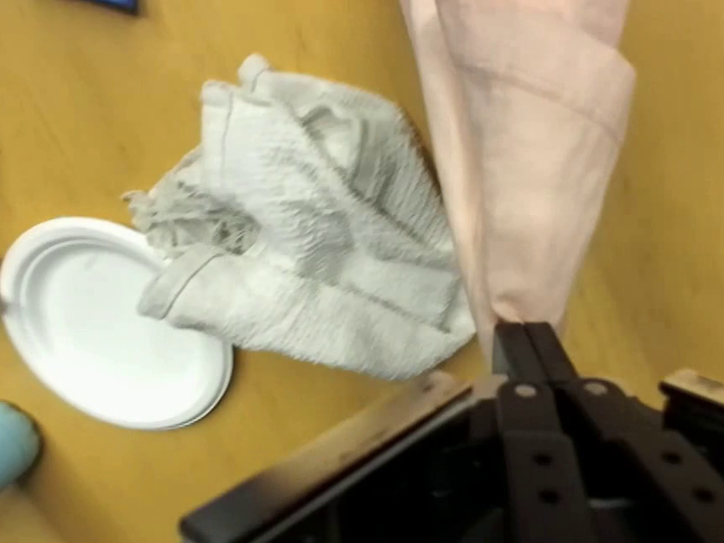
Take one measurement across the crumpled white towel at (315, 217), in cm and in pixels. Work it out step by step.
Physical size ≈ 15.2 cm
Opposite edges: (272, 350), (358, 89)
Size in the image = √((358 − 272)² + (350 − 89)²) = 275 px
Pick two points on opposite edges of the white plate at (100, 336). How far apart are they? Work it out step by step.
Physical size ≈ 17.1 cm
Opposite edges: (28, 230), (185, 425)
Size in the image = √((185 − 28)² + (425 − 230)²) = 250 px
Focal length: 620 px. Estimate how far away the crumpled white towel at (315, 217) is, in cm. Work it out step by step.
Distance from the camera = focal length × physical size ÷ size in the image = 620 × 15.2 ÷ 275 = 34.3 cm
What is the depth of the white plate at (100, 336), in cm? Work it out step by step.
Distance from the camera = focal length × physical size ÷ size in the image = 620 × 17.1 ÷ 250 = 42.4 cm
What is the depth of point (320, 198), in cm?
32.6
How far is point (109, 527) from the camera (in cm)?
54.6
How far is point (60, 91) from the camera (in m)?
0.381
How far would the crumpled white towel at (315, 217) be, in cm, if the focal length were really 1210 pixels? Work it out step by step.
Distance from the camera = focal length × physical size ÷ size in the image = 1210 × 15.2 ÷ 275 = 66.9 cm
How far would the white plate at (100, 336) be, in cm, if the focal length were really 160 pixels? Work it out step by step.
Distance from the camera = focal length × physical size ÷ size in the image = 160 × 17.1 ÷ 250 = 10.9 cm
